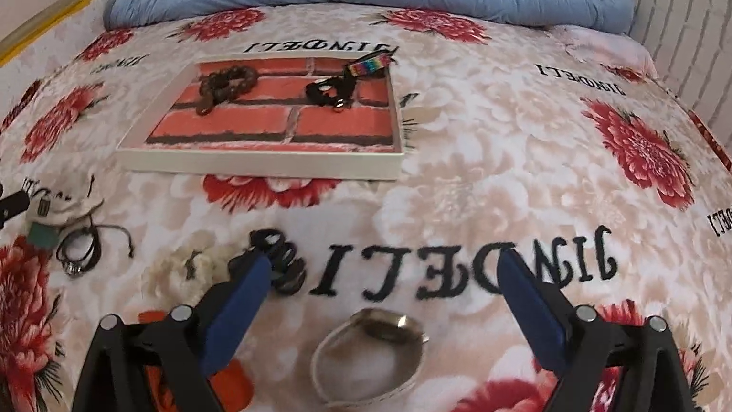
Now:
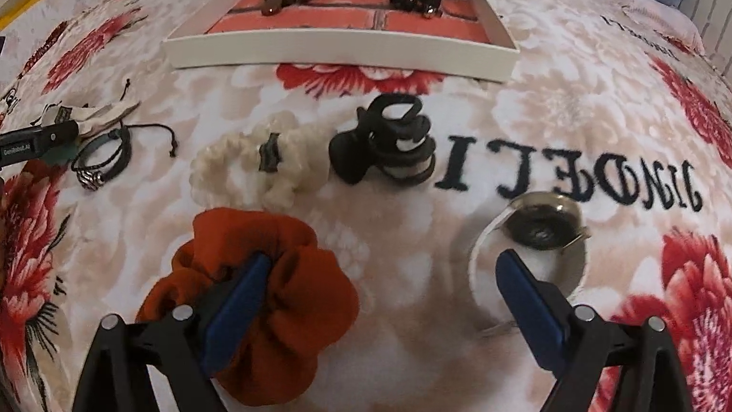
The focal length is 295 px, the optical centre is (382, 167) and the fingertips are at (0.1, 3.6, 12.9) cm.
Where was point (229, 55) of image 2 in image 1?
[167, 166]
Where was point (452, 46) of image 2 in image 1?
[340, 158]
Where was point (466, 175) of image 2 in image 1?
[336, 283]
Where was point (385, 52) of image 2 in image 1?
[285, 166]
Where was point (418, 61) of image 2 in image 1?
[314, 171]
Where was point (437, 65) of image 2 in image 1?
[331, 173]
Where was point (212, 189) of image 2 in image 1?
[159, 291]
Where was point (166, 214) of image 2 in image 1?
[131, 304]
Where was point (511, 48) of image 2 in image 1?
[396, 152]
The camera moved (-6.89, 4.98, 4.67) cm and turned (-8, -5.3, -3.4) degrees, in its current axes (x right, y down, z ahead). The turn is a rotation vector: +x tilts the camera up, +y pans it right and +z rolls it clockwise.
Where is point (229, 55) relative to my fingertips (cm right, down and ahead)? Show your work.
In image 1: (167, 166)
Lens distortion: too large to triangulate
Estimated depth ≈ 22.7 cm
Right of the camera ≈ -13.9 cm
Down from the camera ≈ -10.1 cm
Offset = (right, down, depth) - fingertips = (-13.9, -10.1, 22.7) - (0.1, 3.6, 12.9) = (-14.0, -13.7, 9.8) cm
Between the fingers? no
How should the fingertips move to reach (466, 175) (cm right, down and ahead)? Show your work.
In image 1: (336, 283)
Lens distortion: small
Without the rotation = (336, 283) rotated by (8, 5.3, 3.4) degrees = (360, 235)
Shift in x = 360 - 466 = -106 px
Pixels from centre = 360 - 382 = -22 px
Depth = (focal length × move right - pixels from centre × move ahead) / shift = (295 × (-6.89) - (-22) × 4.67) / (-106) = (-2032.55 - (-102.74)) / (-106) = -1929.81 / (-106) = 18.2 cm
Right of the camera = (x - centre x) × depth / focal length = (466 - 382) × 18.2 / 295 = 5.2 cm
Down from the camera = (y - centre y) × depth / focal length = (175 - 167) × 18.2 / 295 = 0.5 cm
Offset = (right, down, depth) - fingertips = (5.2, 0.5, 18.2) - (0.1, 3.6, 12.9) = (5.1, -3.1, 5.3) cm
Between the fingers? no
